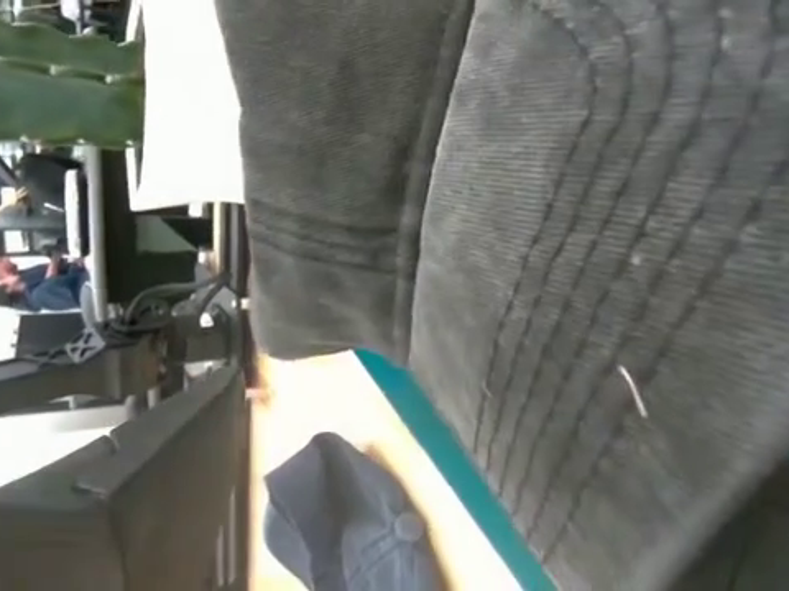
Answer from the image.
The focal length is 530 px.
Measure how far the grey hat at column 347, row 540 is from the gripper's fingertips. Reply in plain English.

Straight-line range from the fingertips to the grey hat at column 347, row 540: 12.7 inches.

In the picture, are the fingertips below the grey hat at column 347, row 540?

No.

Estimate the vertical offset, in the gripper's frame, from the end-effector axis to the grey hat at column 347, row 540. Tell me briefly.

You'd move 9.7 inches down.

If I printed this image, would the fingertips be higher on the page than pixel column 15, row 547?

Yes.

